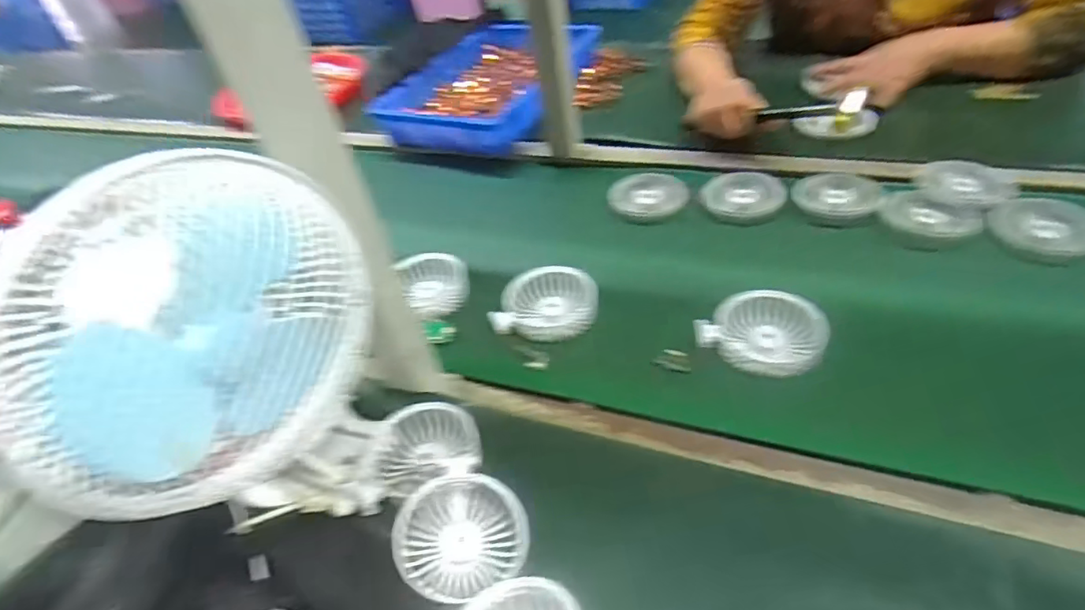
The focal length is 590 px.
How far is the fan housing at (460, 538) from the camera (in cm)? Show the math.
Opposite edges: (390, 538), (529, 538)
True span ≈ 10.1 cm
Span in pixels = 529 - 390 = 139 px
Depth = focal length × true span / span in pixels = 590 × 10.1 / 139 = 42.9 cm
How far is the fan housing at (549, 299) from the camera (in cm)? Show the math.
Opposite edges: (487, 313), (597, 313)
True span ≈ 11.4 cm
Span in pixels = 597 - 487 = 110 px
Depth = focal length × true span / span in pixels = 590 × 11.4 / 110 = 61.1 cm
